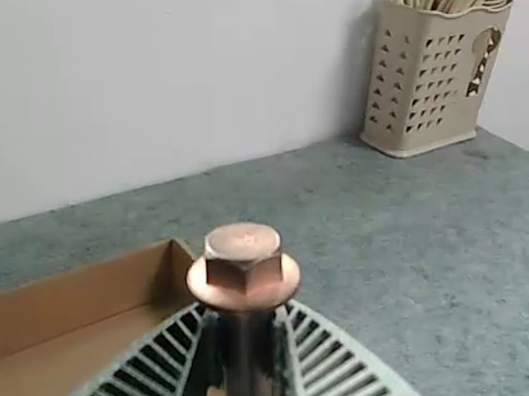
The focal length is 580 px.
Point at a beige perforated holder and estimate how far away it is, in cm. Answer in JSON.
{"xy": [433, 60], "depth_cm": 61.6}
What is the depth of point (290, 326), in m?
0.115
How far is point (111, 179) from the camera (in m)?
0.529
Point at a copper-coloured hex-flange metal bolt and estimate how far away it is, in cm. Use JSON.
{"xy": [243, 277], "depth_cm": 11.0}
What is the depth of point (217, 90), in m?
0.551
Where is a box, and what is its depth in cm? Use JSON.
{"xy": [30, 341], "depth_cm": 36.5}
